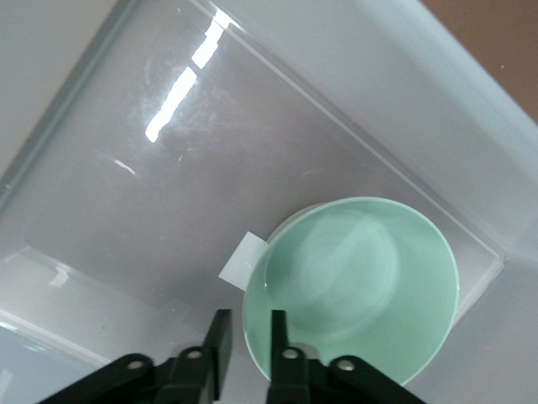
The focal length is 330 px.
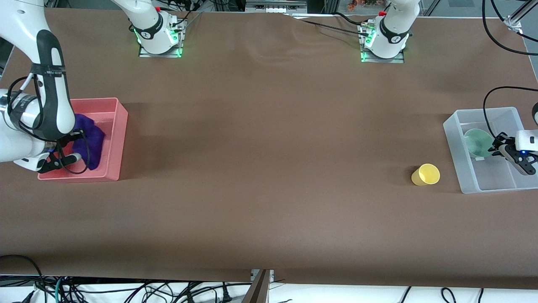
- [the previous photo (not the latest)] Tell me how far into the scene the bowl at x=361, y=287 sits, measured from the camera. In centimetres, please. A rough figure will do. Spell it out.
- Twenty-two centimetres
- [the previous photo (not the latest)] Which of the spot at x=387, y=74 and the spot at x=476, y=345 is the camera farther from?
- The spot at x=476, y=345
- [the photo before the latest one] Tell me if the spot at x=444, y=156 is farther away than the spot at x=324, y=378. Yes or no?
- Yes
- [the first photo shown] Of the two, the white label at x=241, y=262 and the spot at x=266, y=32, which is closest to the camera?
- The spot at x=266, y=32
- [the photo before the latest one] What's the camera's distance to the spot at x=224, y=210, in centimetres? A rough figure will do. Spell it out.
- Nineteen centimetres
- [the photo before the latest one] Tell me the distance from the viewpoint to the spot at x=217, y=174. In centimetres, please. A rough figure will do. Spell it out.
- Nineteen centimetres
